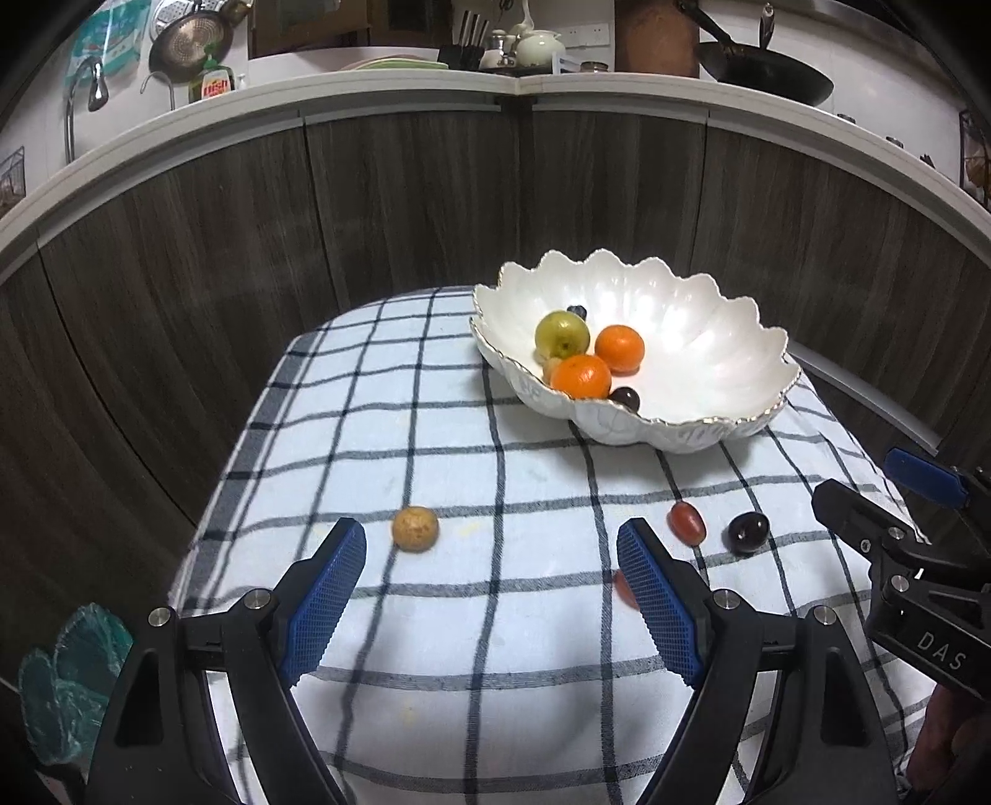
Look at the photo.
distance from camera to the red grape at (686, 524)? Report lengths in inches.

8.0 inches

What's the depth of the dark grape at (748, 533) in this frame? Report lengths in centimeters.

18.2 centimeters

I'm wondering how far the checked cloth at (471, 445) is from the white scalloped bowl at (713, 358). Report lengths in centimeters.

25.5 centimeters

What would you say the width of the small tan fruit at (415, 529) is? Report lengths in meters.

0.027 meters

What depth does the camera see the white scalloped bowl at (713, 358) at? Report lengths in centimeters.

33.1 centimeters

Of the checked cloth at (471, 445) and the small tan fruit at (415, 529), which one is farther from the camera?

The checked cloth

